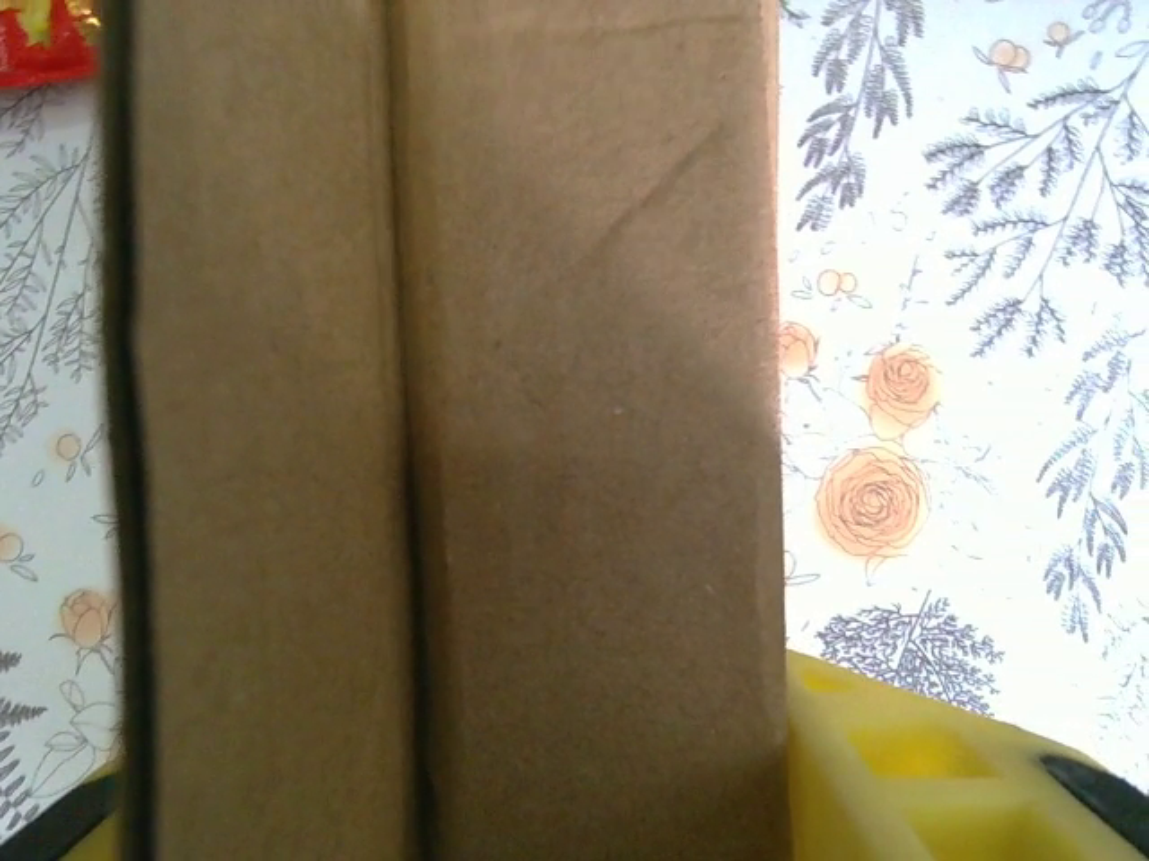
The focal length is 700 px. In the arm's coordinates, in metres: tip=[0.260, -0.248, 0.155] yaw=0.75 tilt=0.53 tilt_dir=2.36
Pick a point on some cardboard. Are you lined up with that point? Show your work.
Cardboard: pixel (584, 142)
Where the gripper would land: (594, 687)
Error right in the picture ~ 0.001 m
Error up in the picture ~ 0.058 m
Picture right, in the arm's axes = (cos(yaw), sin(yaw)) = (cos(0.75), sin(0.75)) = (0.732, 0.682)
Picture up, in the arm's axes = (-sin(yaw), cos(yaw)) = (-0.682, 0.732)
Move = error right * picture right + error up * picture up = 0.001 * (0.732, 0.682) + 0.058 * (-0.682, 0.732) = (-0.039, 0.043) m
Target = tip + move = (0.260, -0.248) + (-0.039, 0.043) = (0.221, -0.205) m
Length of the move = sqrt((-0.039)**2 + 0.043**2) = 0.058 m
Lined up (within 0.02 m)? 0.058 >= 0.02, so no
